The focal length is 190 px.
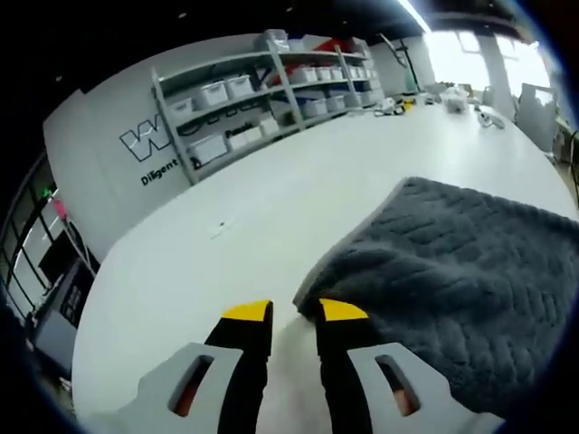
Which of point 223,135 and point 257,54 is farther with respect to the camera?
point 223,135

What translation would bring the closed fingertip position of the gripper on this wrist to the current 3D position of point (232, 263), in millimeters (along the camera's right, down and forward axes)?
(-71, 7, 98)

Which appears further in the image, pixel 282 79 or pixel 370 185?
pixel 282 79

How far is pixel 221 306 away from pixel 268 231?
11.9 cm

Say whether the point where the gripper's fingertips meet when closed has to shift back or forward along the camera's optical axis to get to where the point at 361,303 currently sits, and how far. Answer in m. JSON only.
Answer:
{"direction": "back", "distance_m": 0.025}

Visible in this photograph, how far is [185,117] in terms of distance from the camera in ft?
5.427

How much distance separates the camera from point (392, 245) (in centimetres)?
11.4

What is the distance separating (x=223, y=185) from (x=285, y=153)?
254 millimetres

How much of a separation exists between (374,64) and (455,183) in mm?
5926

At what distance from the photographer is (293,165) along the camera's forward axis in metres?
0.491

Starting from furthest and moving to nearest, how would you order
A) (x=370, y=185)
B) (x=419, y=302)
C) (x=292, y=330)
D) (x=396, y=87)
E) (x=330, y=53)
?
(x=396, y=87), (x=330, y=53), (x=370, y=185), (x=292, y=330), (x=419, y=302)

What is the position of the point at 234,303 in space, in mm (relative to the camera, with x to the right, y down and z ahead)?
(-57, 84, 166)

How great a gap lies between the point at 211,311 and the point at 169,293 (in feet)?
0.312

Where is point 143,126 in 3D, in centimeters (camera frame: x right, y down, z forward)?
(-190.7, -114.9, 167.5)

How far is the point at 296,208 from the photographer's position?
0.944 feet

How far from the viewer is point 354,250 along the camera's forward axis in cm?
11.6

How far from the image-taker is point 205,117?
2176 millimetres

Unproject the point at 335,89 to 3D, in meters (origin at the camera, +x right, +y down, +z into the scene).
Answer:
(0.877, -2.642, 3.311)

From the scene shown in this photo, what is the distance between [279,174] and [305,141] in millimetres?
369

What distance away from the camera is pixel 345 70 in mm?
2646

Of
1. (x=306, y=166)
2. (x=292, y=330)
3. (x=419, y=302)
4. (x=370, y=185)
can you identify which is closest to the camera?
(x=419, y=302)

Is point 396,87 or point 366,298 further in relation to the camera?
point 396,87

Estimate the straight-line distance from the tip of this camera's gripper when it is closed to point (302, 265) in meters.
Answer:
0.061

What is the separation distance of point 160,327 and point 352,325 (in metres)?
0.215

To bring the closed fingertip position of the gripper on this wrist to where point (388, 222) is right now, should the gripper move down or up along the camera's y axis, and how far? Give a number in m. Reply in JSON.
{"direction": "up", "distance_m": 0.046}

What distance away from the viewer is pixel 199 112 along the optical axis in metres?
1.620

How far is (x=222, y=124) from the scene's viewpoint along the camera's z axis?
2.355 m
